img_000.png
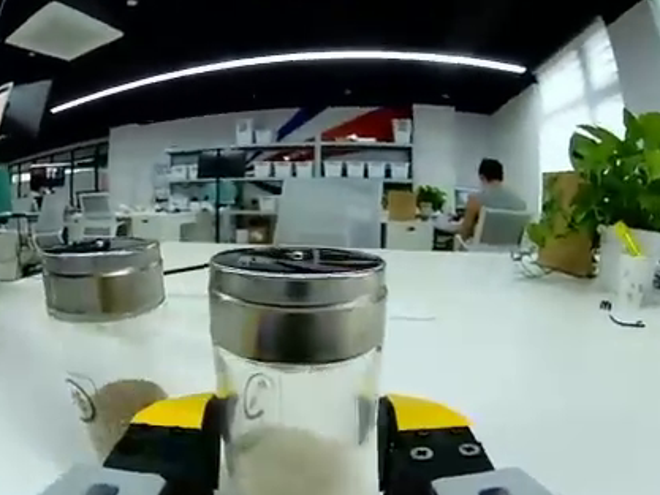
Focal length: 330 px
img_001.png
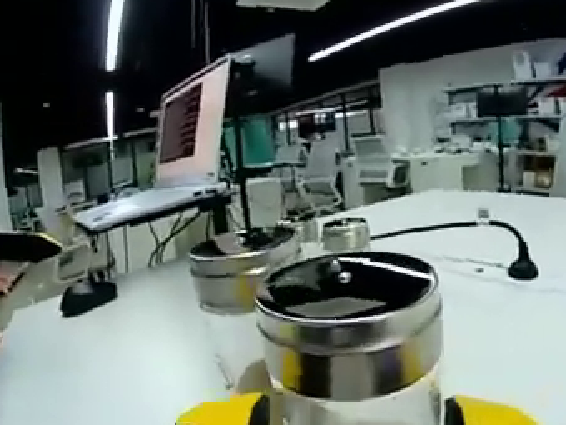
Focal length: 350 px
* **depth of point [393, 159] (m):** 3.67
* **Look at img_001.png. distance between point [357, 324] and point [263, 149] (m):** 1.91
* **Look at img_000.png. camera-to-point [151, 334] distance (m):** 0.12
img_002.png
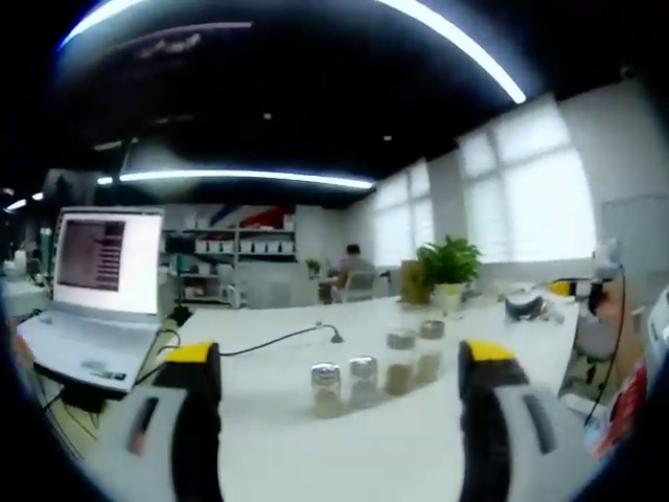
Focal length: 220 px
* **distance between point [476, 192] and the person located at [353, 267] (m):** 1.94
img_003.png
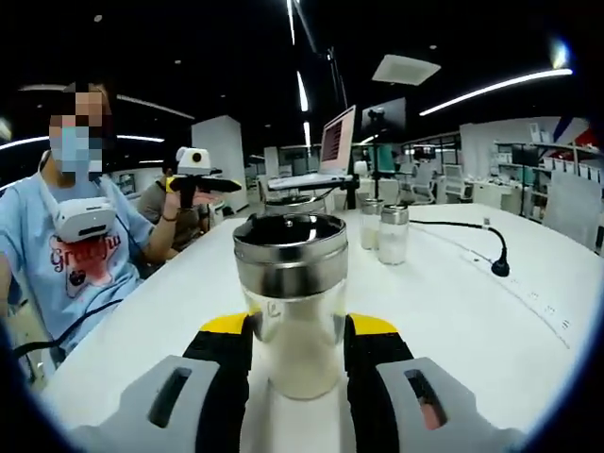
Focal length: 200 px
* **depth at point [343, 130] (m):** 0.64
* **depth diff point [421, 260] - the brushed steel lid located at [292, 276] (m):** 0.21
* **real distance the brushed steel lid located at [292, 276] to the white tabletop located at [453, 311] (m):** 0.21
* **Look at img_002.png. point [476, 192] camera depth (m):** 2.41
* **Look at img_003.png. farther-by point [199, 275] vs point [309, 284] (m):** 0.22
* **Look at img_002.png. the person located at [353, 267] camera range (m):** 2.86
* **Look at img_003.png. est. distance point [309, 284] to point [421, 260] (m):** 0.29
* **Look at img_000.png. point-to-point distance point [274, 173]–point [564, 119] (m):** 4.26
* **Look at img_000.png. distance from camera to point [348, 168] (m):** 5.06
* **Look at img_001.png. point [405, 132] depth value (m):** 5.68
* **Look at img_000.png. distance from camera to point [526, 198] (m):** 3.86
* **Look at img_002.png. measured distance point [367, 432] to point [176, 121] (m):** 3.22
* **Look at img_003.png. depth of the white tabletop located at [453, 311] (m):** 0.16
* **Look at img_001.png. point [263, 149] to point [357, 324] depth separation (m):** 1.86
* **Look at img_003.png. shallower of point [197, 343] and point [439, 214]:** point [197, 343]
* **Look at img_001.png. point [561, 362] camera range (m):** 0.18
